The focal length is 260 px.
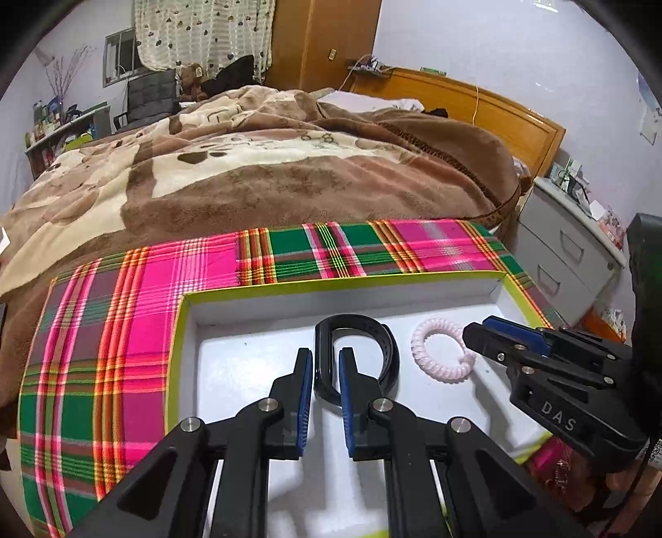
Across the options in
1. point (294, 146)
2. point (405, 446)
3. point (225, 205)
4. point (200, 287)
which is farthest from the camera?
point (294, 146)

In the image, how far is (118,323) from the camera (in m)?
0.153

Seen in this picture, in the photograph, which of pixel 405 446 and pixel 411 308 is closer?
pixel 405 446

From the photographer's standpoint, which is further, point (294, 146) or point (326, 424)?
point (294, 146)

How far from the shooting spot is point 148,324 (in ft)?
0.522

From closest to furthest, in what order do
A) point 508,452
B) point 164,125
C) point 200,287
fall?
1. point 508,452
2. point 200,287
3. point 164,125

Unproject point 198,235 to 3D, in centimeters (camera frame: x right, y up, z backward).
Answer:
(-19.3, 8.1, -33.8)

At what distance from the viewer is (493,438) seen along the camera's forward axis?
0.130m

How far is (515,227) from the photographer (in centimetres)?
64.7

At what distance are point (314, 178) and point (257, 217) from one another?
177 mm

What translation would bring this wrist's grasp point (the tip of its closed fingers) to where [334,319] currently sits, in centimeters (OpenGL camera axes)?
(0.4, 1.5, -3.9)

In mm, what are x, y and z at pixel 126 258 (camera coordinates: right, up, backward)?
(-207, 32, -199)

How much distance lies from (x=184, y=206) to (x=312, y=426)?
0.396 m

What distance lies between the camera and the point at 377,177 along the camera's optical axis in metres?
0.519

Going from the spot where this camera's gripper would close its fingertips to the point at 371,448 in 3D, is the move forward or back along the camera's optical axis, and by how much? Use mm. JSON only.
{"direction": "back", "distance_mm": 66}

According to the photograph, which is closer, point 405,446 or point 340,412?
point 405,446

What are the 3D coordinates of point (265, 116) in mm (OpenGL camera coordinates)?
(-224, 616, -735)

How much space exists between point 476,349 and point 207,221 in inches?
15.05

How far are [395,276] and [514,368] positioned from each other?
105mm

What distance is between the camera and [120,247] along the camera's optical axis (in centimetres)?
29.5

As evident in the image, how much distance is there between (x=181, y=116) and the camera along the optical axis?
73.3cm

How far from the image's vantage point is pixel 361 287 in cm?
17.7

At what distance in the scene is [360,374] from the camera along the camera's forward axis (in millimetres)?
99

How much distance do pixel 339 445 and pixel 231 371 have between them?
0.266 ft

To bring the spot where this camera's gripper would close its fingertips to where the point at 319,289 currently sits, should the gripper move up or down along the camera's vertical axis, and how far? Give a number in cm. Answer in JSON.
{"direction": "up", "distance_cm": 3.5}

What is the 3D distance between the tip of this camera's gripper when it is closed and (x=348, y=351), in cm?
1.7

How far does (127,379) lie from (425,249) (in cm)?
30.5
